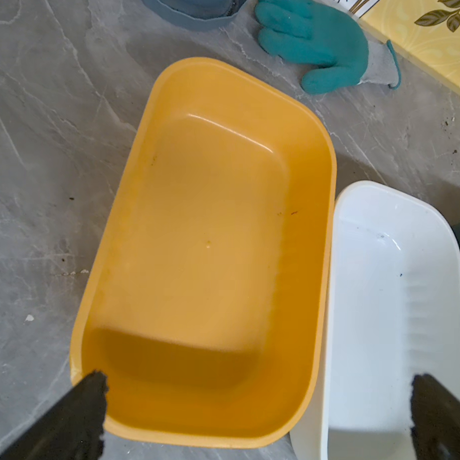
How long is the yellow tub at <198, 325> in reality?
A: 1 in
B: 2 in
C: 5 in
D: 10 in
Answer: D
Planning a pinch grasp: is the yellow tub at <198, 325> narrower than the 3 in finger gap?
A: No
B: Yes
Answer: A
